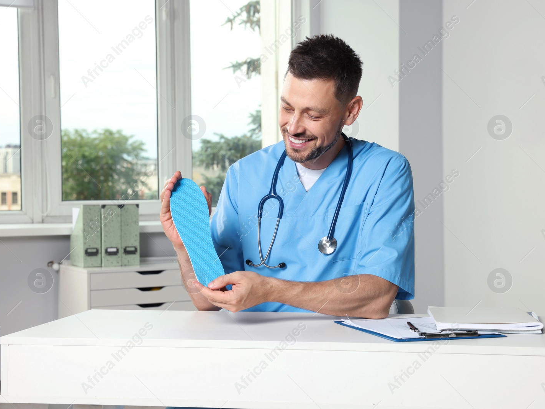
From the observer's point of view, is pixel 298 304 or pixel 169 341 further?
pixel 298 304

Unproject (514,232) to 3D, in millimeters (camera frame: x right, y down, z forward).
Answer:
(1203, 139, 2669)

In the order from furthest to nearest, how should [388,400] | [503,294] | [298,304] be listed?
[503,294] → [298,304] → [388,400]

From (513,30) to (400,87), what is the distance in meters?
0.60

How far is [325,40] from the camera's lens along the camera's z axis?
4.81ft

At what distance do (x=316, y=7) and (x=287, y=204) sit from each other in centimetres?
229

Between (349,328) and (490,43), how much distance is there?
7.35ft

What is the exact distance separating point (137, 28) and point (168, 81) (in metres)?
0.35

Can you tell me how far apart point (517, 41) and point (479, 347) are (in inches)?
86.2

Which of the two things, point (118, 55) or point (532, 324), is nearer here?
point (532, 324)

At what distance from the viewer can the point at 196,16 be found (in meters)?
3.36

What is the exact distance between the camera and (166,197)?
125 centimetres

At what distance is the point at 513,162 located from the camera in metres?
2.66

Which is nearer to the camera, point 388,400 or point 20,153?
point 388,400

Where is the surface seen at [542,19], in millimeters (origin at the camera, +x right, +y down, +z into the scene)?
(1270, -870, 2527)

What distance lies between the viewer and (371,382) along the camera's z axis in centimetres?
93

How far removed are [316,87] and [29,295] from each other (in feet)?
7.11

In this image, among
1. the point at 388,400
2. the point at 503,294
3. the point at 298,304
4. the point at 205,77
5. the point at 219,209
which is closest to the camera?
the point at 388,400

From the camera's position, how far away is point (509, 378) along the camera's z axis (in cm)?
91

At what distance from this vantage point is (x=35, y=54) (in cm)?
300

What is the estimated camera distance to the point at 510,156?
2.67 metres

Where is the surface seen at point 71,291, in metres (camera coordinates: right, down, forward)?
(-1.01, 0.44, 2.70)

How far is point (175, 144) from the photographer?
3.33 m
